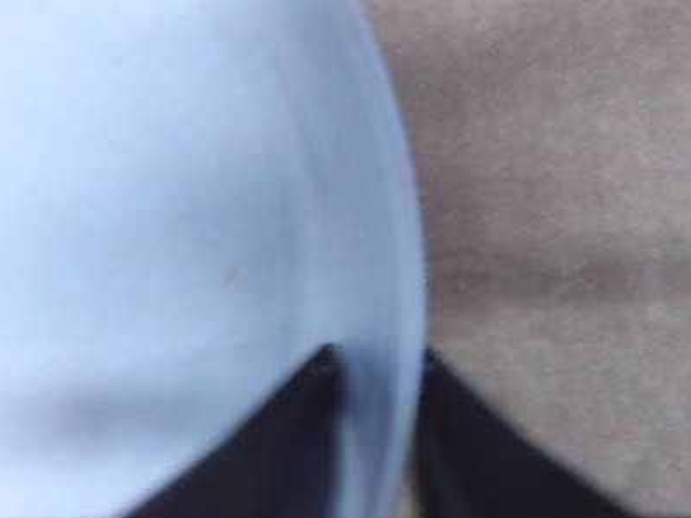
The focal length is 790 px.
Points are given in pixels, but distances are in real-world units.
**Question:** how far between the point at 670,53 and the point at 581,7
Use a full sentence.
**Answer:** Going straight from the point at 670,53 to the point at 581,7 covers 35 millimeters.

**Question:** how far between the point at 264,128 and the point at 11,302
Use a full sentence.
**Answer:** Going straight from the point at 264,128 to the point at 11,302 covers 64 millimeters.

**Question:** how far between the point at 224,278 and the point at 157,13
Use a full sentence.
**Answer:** Going straight from the point at 224,278 to the point at 157,13 covers 50 millimeters.

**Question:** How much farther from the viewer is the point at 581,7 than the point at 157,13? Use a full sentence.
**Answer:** Along the optical axis, the point at 581,7 is offset behind the point at 157,13 by 126 millimeters.

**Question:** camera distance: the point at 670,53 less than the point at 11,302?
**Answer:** No.

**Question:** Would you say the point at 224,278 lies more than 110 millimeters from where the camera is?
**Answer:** Yes.

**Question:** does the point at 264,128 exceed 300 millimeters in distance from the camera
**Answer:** No.

